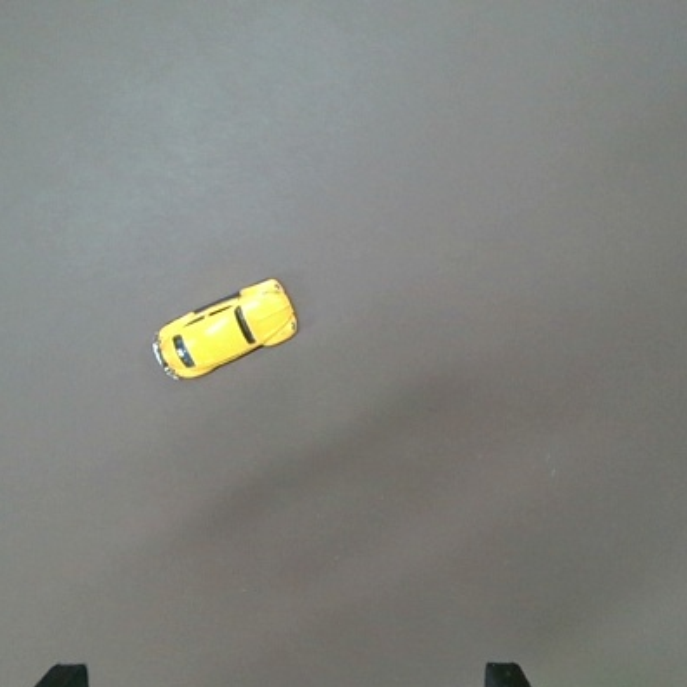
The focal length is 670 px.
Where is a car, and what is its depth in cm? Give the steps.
Position in the image: (224, 328)
Edges: (157, 359), (292, 303)
Size in pixels = sqrt((292 - 157)^2 + (359 - 303)^2) = 146 px
Physical size ≈ 11.0 cm
Distance from the camera = focal length * physical size / size in pixels = 670 * 11.0 / 146 = 50.5 cm
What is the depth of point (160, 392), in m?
0.54
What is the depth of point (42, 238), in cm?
49.8
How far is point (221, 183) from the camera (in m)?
0.50
